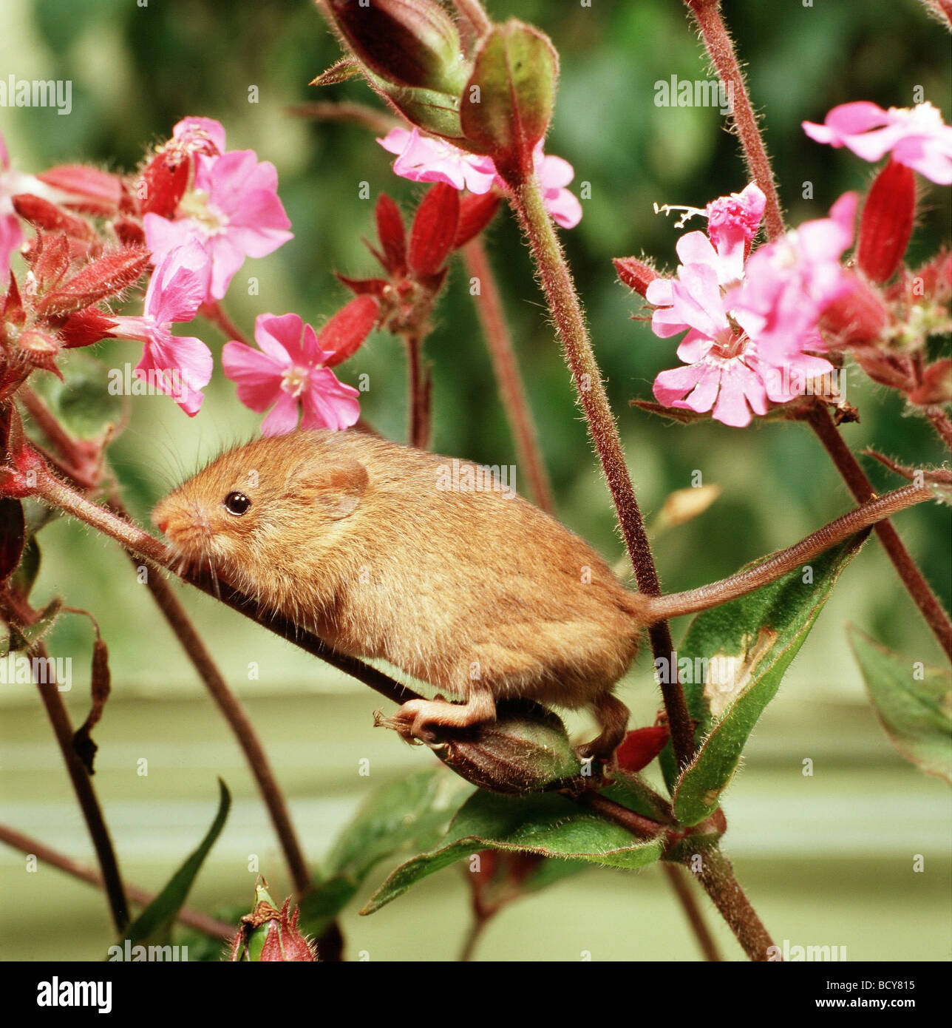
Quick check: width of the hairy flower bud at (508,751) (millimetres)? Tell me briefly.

The span of the hairy flower bud at (508,751) from edge to edge is 10 mm.

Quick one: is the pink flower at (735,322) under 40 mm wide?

Yes

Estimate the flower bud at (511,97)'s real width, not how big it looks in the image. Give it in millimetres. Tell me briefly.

The real-world width of the flower bud at (511,97) is close to 10 mm.

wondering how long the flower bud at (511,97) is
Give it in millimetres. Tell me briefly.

The longest measurement of the flower bud at (511,97) is around 18 mm.

